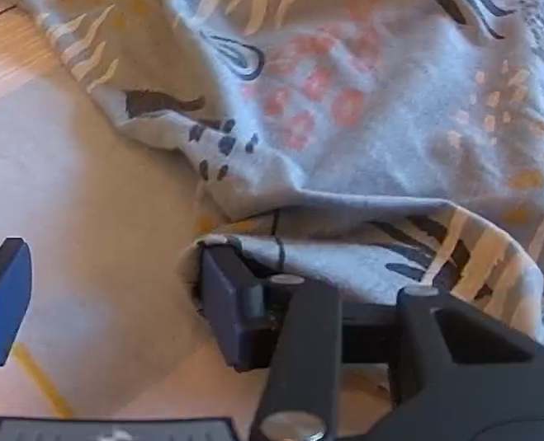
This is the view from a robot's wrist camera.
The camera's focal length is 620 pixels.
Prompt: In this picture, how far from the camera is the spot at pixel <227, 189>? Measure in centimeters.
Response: roughly 17.8 centimeters

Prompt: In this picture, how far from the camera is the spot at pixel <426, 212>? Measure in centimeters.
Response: roughly 18.2 centimeters

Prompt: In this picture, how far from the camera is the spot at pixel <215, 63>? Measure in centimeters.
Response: roughly 20.7 centimeters

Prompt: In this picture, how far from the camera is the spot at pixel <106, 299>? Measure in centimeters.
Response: roughly 17.4 centimeters

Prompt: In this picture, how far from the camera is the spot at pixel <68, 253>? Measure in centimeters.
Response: roughly 18.5 centimeters

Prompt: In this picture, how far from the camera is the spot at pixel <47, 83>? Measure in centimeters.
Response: roughly 24.0 centimeters

